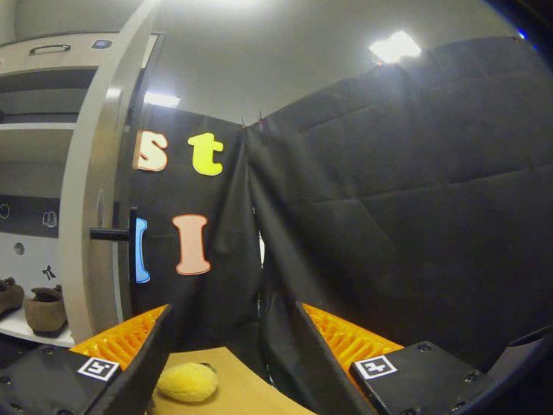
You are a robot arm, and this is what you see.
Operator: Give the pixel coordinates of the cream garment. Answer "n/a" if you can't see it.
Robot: n/a
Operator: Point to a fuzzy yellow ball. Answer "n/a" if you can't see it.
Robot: 187,381
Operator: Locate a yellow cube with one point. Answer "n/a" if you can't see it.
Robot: n/a
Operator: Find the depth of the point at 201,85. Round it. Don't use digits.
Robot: One hundred thirty-two centimetres.
